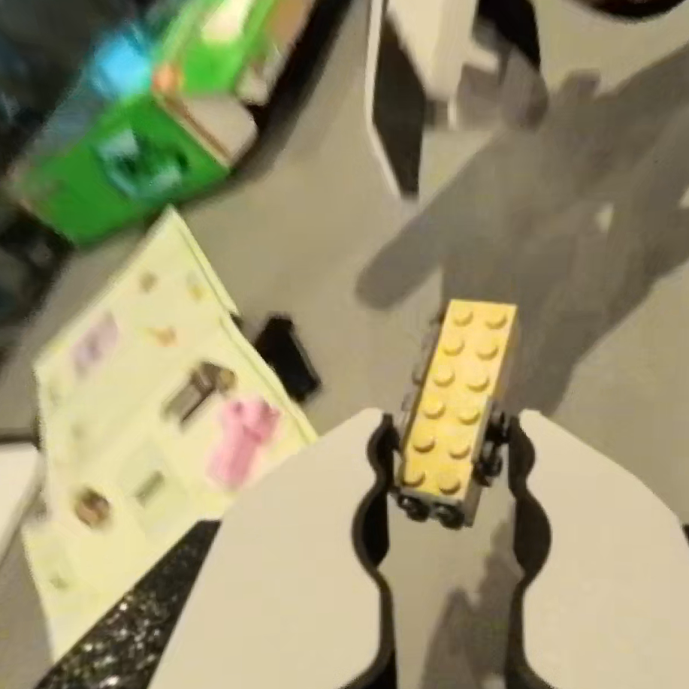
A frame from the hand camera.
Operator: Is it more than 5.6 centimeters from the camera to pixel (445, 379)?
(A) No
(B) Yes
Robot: B
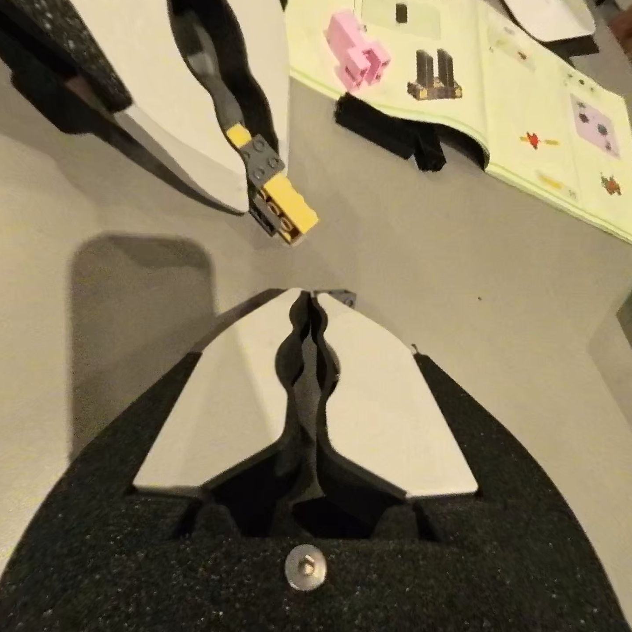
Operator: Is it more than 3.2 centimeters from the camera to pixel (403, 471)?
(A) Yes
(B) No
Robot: A
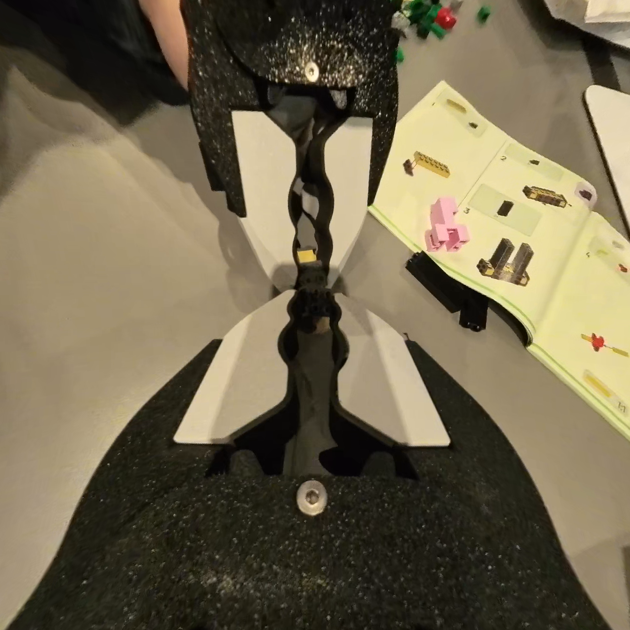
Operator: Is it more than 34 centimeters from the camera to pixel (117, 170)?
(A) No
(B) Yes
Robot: A
